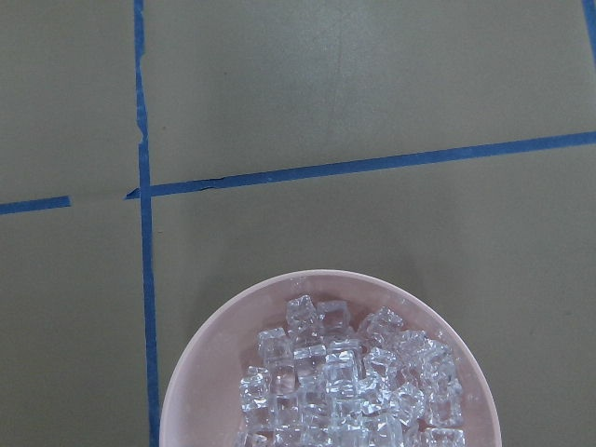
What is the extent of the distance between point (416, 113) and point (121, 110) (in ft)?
0.887

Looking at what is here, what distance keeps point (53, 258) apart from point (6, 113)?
0.153m

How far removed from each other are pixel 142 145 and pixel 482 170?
0.993 feet

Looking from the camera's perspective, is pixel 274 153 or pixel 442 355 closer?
pixel 442 355

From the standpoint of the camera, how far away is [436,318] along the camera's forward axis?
25.9cm

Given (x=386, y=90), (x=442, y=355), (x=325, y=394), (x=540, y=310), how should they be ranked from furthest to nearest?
(x=386, y=90) → (x=540, y=310) → (x=325, y=394) → (x=442, y=355)

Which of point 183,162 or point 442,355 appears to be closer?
point 442,355

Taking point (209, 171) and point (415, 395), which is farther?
point (209, 171)

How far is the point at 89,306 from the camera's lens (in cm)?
38.2

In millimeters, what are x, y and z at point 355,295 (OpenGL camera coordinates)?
(39, -51, -299)

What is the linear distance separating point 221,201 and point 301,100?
116 millimetres

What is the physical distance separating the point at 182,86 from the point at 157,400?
28.1cm

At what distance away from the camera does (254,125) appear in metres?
0.388

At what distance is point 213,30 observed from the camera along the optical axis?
40.4cm

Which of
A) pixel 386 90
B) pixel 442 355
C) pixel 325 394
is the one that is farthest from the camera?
pixel 386 90

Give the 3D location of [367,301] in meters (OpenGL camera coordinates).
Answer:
(0.048, -0.055, -0.302)

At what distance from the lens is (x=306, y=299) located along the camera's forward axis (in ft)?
1.035

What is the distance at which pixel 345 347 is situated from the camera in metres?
0.317

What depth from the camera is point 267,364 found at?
0.328m

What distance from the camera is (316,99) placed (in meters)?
0.386

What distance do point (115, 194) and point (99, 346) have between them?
13.6 centimetres

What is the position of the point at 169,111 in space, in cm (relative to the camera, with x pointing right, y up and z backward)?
(-12.0, 10.3, -39.8)

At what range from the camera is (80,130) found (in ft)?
1.328
